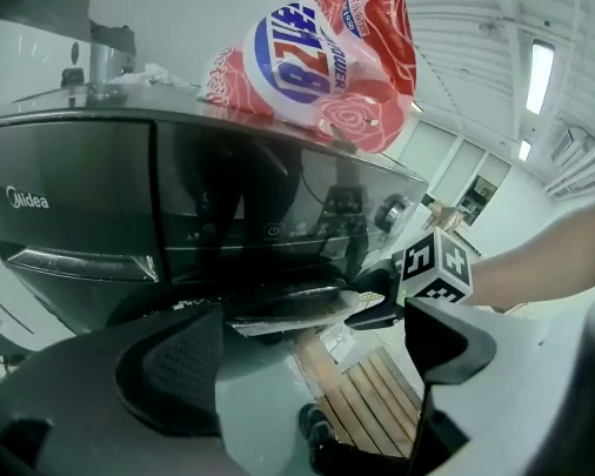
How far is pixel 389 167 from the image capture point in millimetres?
175

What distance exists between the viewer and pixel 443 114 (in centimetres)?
291.2

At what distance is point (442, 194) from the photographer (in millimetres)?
3934

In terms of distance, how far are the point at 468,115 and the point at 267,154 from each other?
193.93 inches

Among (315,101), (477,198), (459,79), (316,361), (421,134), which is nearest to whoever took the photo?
(315,101)

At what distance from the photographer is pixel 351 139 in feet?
0.398

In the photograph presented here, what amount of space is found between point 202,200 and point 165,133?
0.152 feet

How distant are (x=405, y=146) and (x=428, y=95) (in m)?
1.699

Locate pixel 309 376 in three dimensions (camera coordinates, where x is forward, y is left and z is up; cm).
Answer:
(70.1, -4.2, -62.3)

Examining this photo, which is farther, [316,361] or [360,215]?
[316,361]

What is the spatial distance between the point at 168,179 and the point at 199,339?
9.1cm

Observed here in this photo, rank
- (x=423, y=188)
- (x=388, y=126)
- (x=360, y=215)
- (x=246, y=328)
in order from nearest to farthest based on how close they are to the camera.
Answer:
1. (x=388, y=126)
2. (x=246, y=328)
3. (x=360, y=215)
4. (x=423, y=188)

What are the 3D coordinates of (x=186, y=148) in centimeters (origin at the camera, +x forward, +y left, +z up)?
(8.4, 6.3, 4.8)

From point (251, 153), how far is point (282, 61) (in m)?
0.095

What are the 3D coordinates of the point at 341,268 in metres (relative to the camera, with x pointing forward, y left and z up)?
(0.258, -0.065, -0.046)

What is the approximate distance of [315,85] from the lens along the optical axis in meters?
0.122

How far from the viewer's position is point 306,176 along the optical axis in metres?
0.129

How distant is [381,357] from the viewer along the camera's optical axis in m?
0.964

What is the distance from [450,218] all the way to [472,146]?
242.8cm

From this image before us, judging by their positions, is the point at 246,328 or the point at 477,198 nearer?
the point at 246,328

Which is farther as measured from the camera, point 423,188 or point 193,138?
point 423,188

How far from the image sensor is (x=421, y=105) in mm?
3203

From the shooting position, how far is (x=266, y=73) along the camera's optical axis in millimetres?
114
